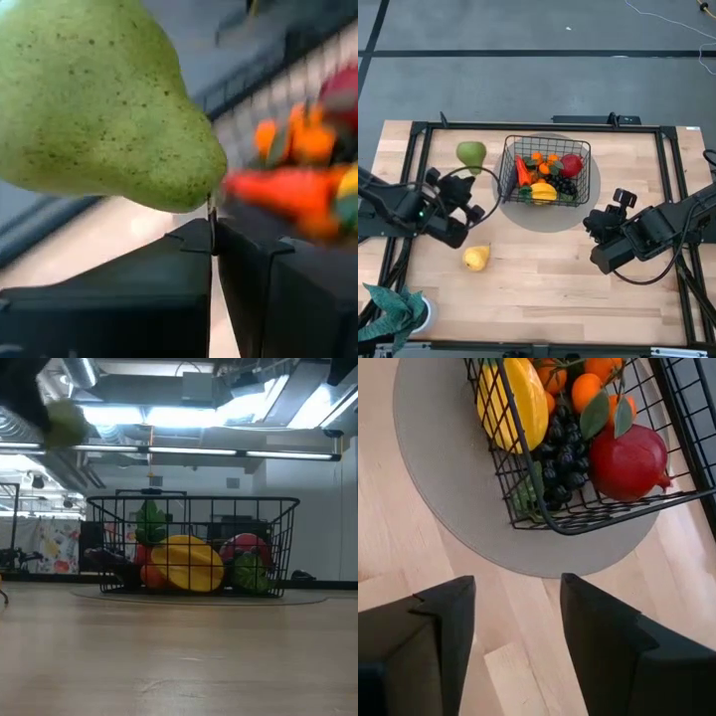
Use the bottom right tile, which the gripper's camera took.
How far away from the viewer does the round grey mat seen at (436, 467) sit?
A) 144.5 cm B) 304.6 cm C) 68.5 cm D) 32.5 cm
D
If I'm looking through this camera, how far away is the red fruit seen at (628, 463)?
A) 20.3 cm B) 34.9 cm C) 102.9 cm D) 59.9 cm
B
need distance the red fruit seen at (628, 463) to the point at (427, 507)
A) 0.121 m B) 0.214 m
B
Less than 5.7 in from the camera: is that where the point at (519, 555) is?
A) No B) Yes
A
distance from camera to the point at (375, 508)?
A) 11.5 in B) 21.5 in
A
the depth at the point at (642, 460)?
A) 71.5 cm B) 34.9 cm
B
